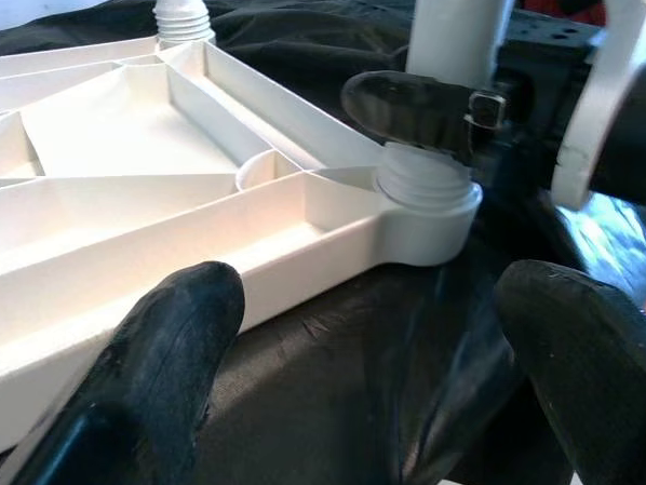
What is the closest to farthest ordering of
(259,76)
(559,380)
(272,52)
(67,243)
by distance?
(559,380) → (67,243) → (259,76) → (272,52)

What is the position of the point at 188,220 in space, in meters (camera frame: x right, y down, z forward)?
(-0.050, -0.008, 0.167)

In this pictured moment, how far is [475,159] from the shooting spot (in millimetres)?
155

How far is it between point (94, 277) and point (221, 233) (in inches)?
1.91

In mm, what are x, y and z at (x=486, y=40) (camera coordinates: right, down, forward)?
(55, -68, 146)

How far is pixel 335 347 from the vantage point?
0.16m

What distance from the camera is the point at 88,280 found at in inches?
5.99

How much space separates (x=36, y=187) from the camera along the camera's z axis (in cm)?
18.2

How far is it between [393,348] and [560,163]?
8.5 centimetres

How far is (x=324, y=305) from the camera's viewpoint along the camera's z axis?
178 millimetres

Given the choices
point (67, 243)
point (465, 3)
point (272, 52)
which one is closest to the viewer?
point (465, 3)

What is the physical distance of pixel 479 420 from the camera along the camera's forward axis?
148 millimetres

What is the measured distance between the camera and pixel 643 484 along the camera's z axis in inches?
2.34

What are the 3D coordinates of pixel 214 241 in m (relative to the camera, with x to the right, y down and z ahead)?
(-0.043, 0.000, 0.177)

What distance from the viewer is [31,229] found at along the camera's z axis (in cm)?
17.9

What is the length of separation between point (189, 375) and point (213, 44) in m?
0.35

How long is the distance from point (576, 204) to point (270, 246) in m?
0.12

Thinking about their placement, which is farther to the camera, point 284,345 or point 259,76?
point 259,76

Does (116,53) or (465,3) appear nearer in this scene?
(465,3)

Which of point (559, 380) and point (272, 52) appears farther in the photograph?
point (272, 52)

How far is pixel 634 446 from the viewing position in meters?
0.06

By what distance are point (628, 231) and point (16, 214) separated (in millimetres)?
281
